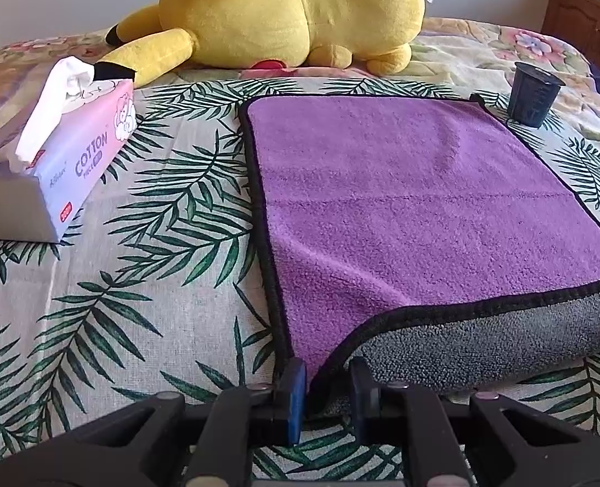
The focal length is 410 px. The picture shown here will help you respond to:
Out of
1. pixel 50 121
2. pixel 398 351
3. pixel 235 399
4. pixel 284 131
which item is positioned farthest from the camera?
pixel 284 131

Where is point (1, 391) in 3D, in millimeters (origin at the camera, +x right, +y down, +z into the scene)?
(-155, 71, 157)

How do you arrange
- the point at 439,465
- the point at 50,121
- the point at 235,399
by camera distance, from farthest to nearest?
the point at 50,121
the point at 235,399
the point at 439,465

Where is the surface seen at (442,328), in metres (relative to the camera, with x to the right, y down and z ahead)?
(0.061, 0.036, 0.164)

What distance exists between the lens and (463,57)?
2.268 ft

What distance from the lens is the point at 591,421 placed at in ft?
0.513

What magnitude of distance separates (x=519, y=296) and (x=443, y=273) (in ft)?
0.184

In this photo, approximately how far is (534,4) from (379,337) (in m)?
1.977

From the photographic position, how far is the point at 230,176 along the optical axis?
0.971 ft

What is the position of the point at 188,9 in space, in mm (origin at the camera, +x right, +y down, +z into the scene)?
(-148, -302, 450)

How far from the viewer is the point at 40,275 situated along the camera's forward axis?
217 mm

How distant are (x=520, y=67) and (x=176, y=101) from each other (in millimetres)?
398

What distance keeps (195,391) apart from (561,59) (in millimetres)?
1040

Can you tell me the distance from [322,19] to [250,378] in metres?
0.499

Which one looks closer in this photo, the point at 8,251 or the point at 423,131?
the point at 8,251

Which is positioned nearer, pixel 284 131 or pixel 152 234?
pixel 152 234

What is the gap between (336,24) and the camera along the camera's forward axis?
0.514 metres

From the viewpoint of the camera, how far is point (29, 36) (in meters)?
1.225

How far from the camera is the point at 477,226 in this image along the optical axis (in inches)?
10.50

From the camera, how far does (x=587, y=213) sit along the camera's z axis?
29.7 cm

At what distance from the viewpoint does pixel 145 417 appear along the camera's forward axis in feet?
0.273

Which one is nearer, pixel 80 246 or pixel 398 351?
pixel 398 351

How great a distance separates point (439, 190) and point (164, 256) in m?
0.199
